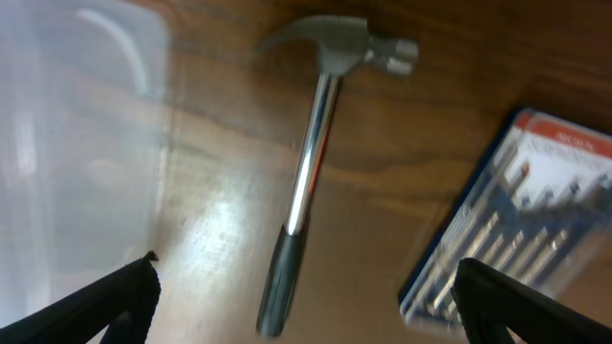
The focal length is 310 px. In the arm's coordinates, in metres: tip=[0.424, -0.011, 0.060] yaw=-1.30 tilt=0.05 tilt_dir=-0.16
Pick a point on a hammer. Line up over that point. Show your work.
Hammer: at (349, 46)
Spot straight below the gripper: (300, 188)
Gap right in the image ≈ 0.019 m
Gap up in the image ≈ 0.068 m
Image right, in the arm's axes = (cos(yaw), sin(yaw)) = (cos(-1.30), sin(-1.30)) = (0.267, -0.964)
Image up, in the arm's axes = (-sin(yaw), cos(yaw)) = (0.964, 0.267)
Move = gap right × image right + gap up × image up = 0.019 × (0.267, -0.964) + 0.068 × (0.964, 0.267) = (0.071, 0.000) m
Goal = tip + move = (0.424, -0.011) + (0.071, 0.000) = (0.495, -0.011) m
Distance to move = √(0.071² + 0.000²) = 0.071 m
Already lined up (within 0.02 m)? 0.071 ≥ 0.02, so no
